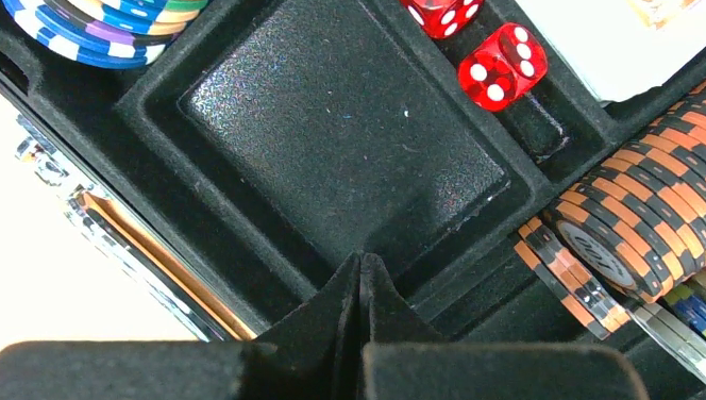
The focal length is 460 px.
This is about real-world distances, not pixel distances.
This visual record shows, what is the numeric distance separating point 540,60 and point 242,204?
96mm

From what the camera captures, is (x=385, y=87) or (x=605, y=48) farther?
(x=385, y=87)

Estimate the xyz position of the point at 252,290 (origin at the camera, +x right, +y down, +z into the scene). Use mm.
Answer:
(-30, 28, 142)

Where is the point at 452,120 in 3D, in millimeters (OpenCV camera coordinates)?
(31, -25, 142)

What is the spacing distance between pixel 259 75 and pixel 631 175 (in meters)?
0.110

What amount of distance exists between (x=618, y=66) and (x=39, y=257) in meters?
0.202

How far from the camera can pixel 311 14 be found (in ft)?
0.450

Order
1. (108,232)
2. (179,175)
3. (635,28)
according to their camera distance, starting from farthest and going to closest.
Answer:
(108,232)
(179,175)
(635,28)

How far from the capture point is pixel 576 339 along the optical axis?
15.6 cm

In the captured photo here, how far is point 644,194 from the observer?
111mm

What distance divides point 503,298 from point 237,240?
0.092m

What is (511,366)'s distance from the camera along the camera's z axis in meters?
0.032

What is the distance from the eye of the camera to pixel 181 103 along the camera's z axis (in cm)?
14.6

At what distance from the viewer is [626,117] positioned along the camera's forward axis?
12.2 cm

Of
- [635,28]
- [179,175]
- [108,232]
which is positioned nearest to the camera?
[635,28]

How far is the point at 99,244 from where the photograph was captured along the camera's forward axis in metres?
0.167

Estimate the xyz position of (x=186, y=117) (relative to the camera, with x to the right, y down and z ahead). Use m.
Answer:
(-0.052, -0.026, 0.147)

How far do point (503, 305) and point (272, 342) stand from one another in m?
0.101

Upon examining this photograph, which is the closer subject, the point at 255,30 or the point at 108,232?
the point at 255,30

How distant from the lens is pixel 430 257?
5.91 inches

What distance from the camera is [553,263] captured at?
0.118m

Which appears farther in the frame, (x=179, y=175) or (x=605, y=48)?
(x=179, y=175)

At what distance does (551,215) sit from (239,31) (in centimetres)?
10.6
